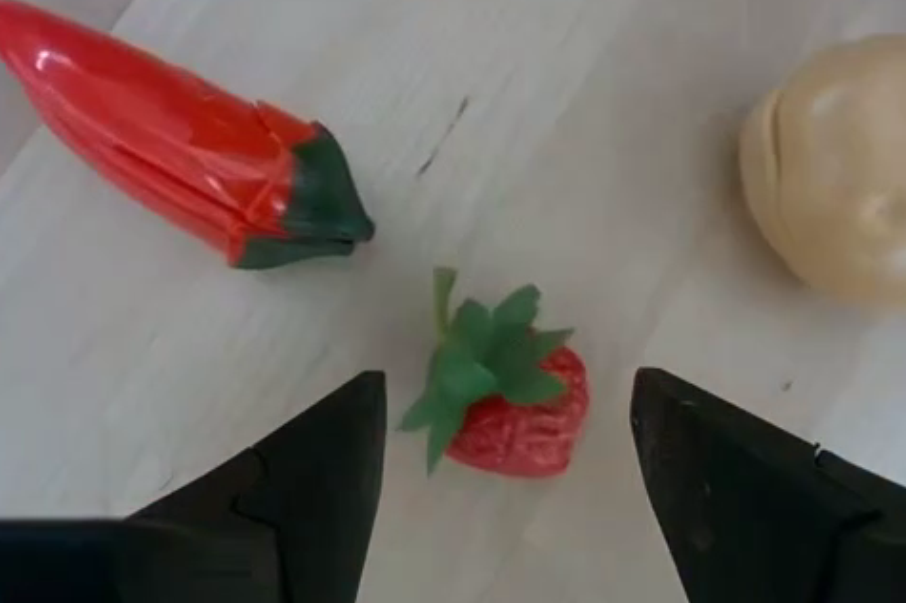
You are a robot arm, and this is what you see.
Operator: To slide the potato away from the red chili near [166, 132], which way should I push it, left or right, from the camera's view?
Robot: right
Operator: If someone looks at a mirrored copy of this photo, which side, left or right, should they search for the potato?
Robot: left
Operator: Listing the red chili near [166, 132] and the strawberry near [512, 390] by position from left to right, someone accidentally reversed the order. Which ended up last, the red chili near [166, 132] or the strawberry near [512, 390]?
Robot: the red chili
